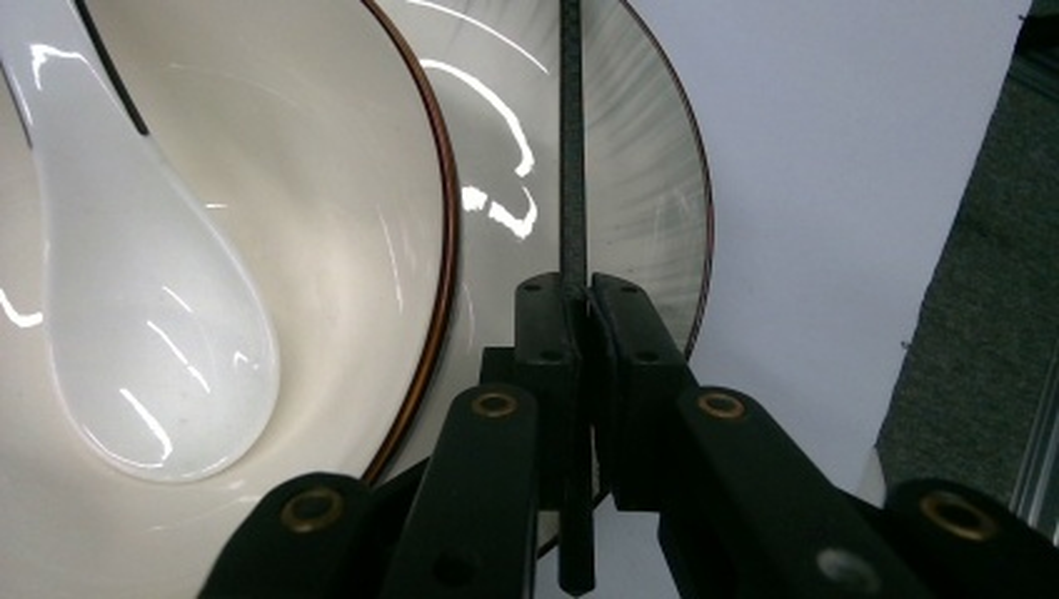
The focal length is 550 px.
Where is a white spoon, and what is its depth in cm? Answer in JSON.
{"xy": [156, 318], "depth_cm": 10.8}
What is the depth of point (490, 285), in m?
0.134
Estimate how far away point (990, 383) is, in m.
0.798
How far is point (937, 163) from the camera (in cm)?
16.1
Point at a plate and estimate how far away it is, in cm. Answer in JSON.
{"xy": [278, 88], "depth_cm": 11.0}
